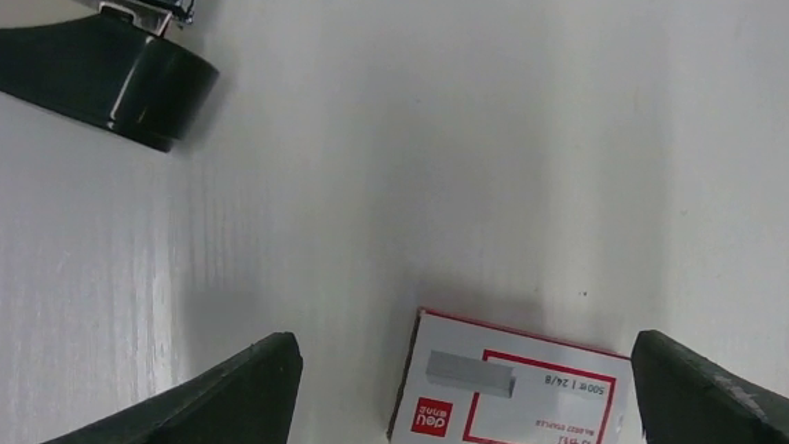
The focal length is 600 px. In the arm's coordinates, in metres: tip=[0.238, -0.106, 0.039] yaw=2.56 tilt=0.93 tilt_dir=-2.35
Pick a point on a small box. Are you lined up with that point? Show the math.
Small box: pixel (514, 396)
Spot straight below the gripper: (449, 338)
Error right in the image ≈ 0.020 m
Error up in the image ≈ -0.017 m
Image right, in the arm's axes = (cos(yaw), sin(yaw)) = (cos(2.56), sin(2.56)) = (-0.836, 0.549)
Image up, in the arm's axes = (-sin(yaw), cos(yaw)) = (-0.549, -0.836)
Move = error right · image right + error up · image up = 0.020 · (-0.836, 0.549) + (-0.017) · (-0.549, -0.836) = (-0.007, 0.025) m
Target = tip + move = (0.238, -0.106) + (-0.007, 0.025) = (0.231, -0.081) m
Distance to move = √((-0.007)² + 0.025²) = 0.026 m
Lined up (within 0.02 m)? 0.026 ≥ 0.02, so no
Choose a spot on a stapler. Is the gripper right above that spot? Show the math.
Stapler: pixel (97, 68)
Spot straight below the gripper: (449, 338)
Error right in the image ≈ -0.084 m
Error up in the image ≈ 0.063 m
Image right, in the arm's axes = (cos(yaw), sin(yaw)) = (cos(2.56), sin(2.56)) = (-0.836, 0.549)
Image up, in the arm's axes = (-sin(yaw), cos(yaw)) = (-0.549, -0.836)
Move = error right · image right + error up · image up = -0.084 · (-0.836, 0.549) + 0.063 · (-0.549, -0.836) = (0.036, -0.099) m
Target = tip + move = (0.238, -0.106) + (0.036, -0.099) = (0.274, -0.205) m
Distance to move = √(0.036² + (-0.099)²) = 0.105 m
Lined up (within 0.02 m)? 0.105 ≥ 0.02, so no
